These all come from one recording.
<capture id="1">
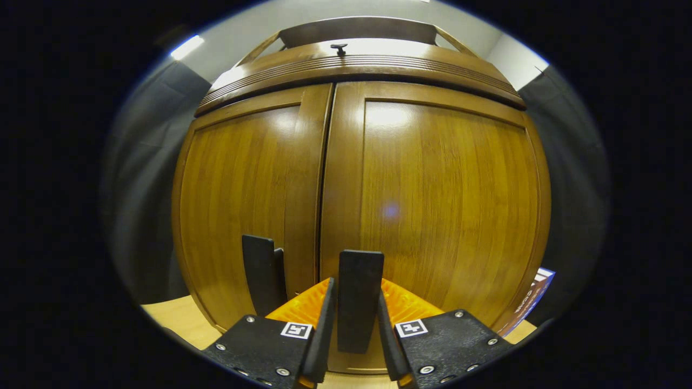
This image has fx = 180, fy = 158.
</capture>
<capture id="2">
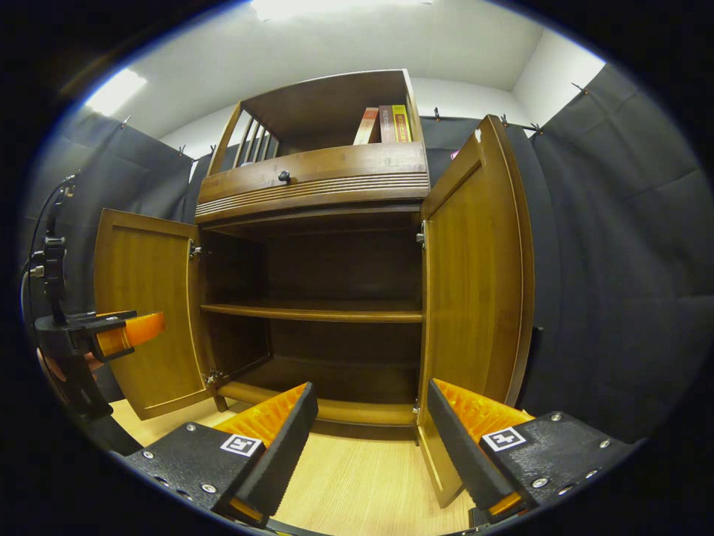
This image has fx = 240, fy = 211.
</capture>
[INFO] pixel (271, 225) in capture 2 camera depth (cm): 57.2
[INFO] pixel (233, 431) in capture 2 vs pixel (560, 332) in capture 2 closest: pixel (233, 431) in capture 2
